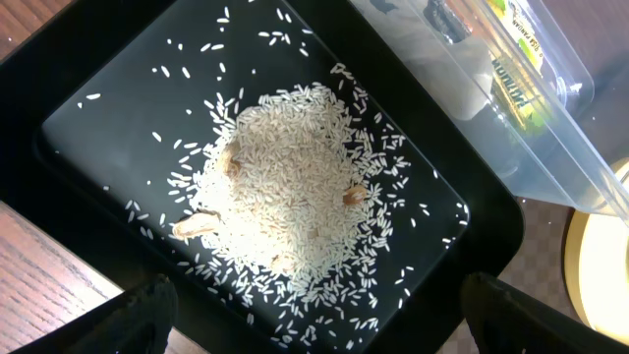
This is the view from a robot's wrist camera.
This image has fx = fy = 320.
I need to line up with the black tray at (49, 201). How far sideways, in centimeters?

left: 13.6

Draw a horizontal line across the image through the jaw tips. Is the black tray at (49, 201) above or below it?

above

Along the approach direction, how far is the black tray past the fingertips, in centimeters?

6.9

